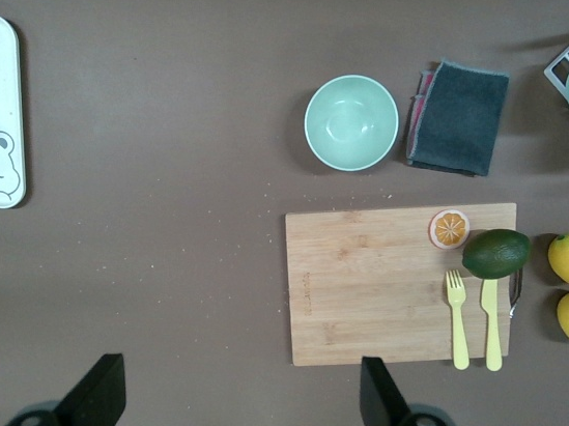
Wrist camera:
**Question:** What's the distance to the spot at [388, 65] from the camera position? Give it in mm. Use a full sentence.
**Answer:** From where the picture was taken, the spot at [388, 65] is about 556 millimetres away.

**Question:** If I drew a straight line from the spot at [120, 412] to the spot at [164, 128], how long would it be? Give it in mm. Use a full sentence.
**Answer:** The segment joining the spot at [120, 412] and the spot at [164, 128] has a length of 482 millimetres.

**Question:** Between the spot at [250, 232] and the spot at [388, 65], how far is it? Give it in mm. Use a full sentence.
**Answer:** As the crow flies, the spot at [388, 65] to the spot at [250, 232] is 303 millimetres.

